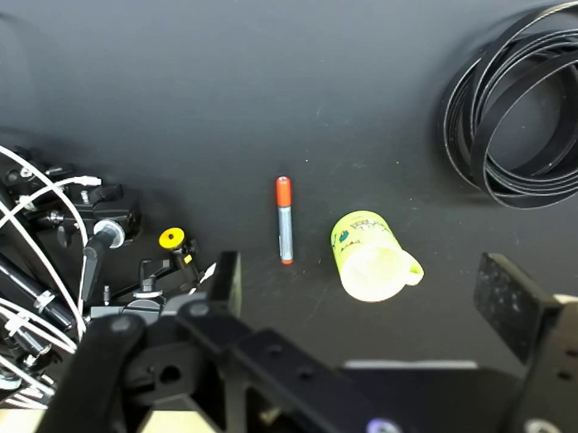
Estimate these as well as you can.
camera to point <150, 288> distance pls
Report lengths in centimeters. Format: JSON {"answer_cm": 53.2}
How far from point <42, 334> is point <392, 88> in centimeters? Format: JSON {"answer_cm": 50.2}
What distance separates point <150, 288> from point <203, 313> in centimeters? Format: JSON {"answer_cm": 44.8}
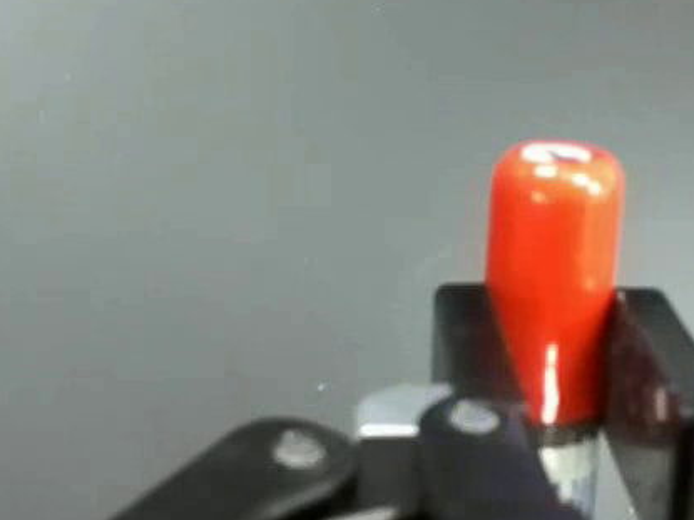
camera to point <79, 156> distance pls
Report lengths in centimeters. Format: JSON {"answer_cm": 37.2}
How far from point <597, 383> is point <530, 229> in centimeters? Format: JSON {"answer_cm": 2.4}
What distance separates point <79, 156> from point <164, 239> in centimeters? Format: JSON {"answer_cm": 3.7}
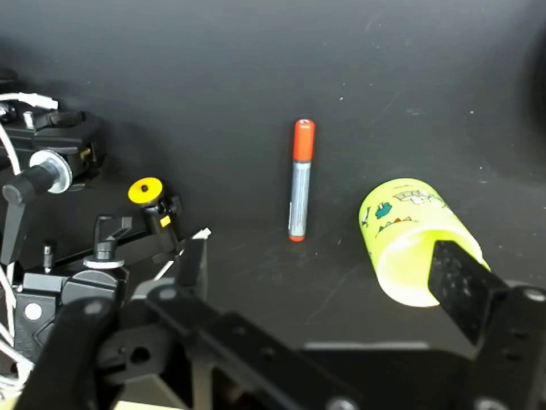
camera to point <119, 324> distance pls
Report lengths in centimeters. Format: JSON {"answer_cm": 10.6}
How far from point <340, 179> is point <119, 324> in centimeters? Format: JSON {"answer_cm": 34.9}
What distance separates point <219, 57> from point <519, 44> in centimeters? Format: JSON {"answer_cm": 25.8}
